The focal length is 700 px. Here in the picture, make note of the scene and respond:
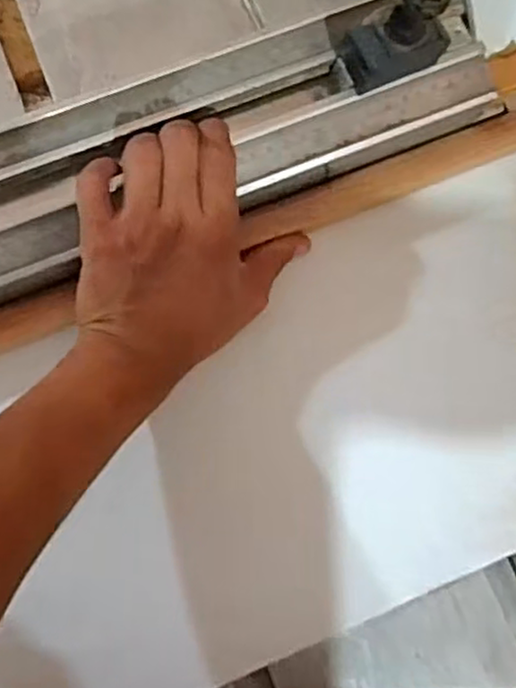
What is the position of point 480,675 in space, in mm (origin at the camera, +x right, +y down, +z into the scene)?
(114, 169, 426)

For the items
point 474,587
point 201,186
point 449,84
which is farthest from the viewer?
point 474,587

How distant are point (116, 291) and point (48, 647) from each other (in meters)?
0.20

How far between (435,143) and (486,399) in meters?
0.15

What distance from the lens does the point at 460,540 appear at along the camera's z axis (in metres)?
0.43

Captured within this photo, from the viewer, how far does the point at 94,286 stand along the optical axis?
0.35 m

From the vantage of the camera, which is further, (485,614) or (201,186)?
(485,614)

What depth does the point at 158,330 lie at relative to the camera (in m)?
0.35

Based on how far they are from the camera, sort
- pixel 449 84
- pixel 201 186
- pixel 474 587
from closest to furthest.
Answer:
1. pixel 201 186
2. pixel 449 84
3. pixel 474 587

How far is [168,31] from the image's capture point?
1.410 ft

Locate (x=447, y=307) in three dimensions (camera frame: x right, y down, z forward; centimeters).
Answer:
(11.1, -2.5, 43.4)

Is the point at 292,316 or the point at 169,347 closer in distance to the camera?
the point at 169,347

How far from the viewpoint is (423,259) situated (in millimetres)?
433

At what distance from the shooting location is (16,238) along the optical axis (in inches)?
13.92

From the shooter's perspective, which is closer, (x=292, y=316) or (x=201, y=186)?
(x=201, y=186)

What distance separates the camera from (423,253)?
0.43m

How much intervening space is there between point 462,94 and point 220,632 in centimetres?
32.2

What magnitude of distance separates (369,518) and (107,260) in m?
0.20

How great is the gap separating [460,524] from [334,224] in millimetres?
180

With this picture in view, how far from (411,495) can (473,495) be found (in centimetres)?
3.5

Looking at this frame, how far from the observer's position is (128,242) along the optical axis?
340 mm

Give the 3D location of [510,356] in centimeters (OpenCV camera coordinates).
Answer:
(14.6, 0.4, 43.8)

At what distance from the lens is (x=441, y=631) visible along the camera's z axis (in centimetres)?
42.6
